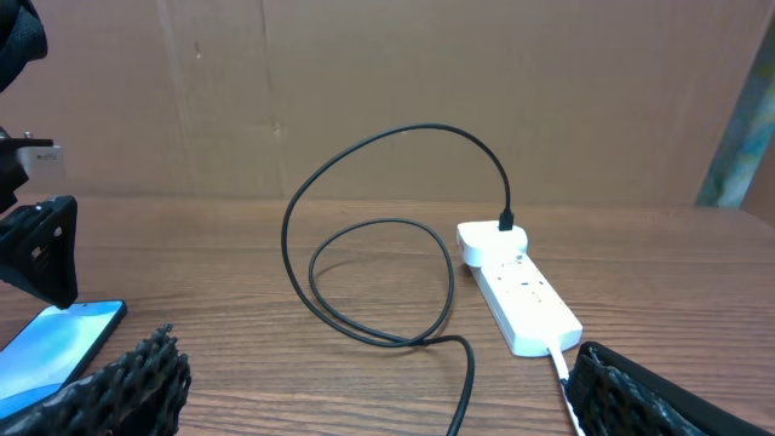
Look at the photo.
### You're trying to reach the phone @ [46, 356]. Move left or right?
left

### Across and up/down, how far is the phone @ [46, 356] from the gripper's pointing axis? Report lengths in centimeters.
28.0 cm left, then 16.8 cm down

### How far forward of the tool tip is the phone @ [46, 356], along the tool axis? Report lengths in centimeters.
17.1 cm

